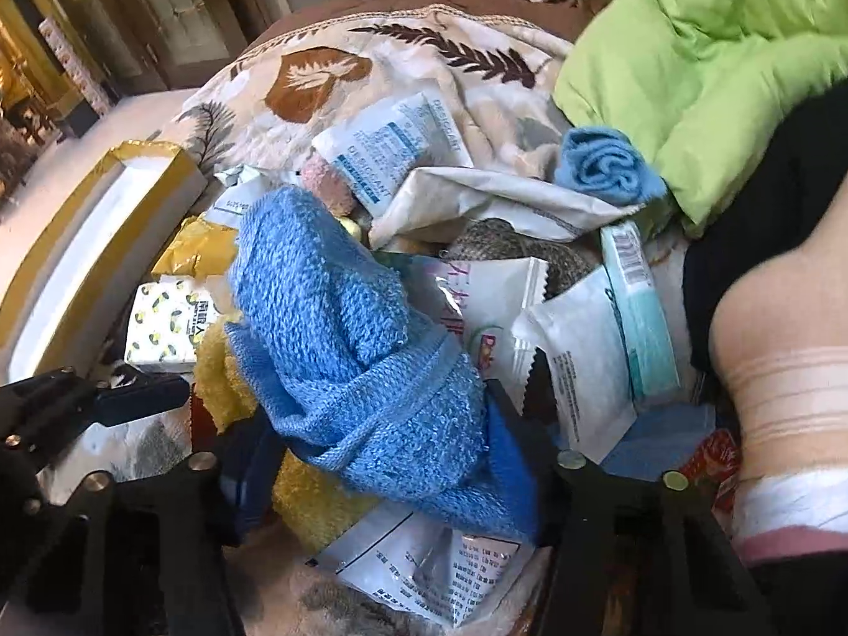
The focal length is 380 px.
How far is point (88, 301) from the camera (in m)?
0.232
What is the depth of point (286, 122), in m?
0.320
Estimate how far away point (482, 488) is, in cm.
9.1
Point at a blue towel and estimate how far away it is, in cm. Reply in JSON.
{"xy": [349, 344], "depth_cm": 9.4}
